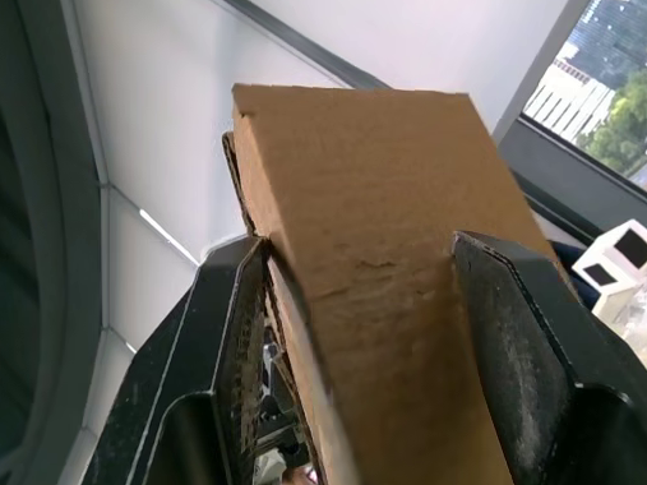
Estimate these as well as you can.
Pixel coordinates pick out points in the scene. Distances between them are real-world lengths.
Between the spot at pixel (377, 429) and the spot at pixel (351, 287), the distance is 1 in.
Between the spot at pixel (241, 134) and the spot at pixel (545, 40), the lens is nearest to the spot at pixel (241, 134).
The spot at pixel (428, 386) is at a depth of 3 in.
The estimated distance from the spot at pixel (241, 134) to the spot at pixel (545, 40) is 34 in.
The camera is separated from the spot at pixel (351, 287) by 4 in.
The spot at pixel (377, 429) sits 3 in from the camera.
